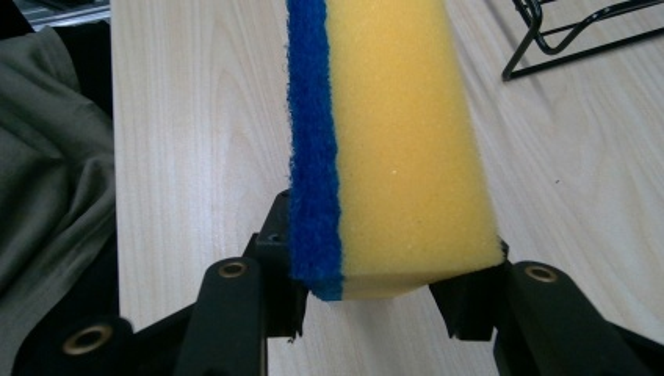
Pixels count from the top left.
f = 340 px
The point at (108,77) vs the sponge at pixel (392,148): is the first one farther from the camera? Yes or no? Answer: Yes.
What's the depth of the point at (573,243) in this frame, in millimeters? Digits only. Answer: 161
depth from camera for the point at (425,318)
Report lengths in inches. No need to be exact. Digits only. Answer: 6
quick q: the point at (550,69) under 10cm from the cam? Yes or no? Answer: No.
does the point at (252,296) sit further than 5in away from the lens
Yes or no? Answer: No.
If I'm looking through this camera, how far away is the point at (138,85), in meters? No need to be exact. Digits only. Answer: 0.21
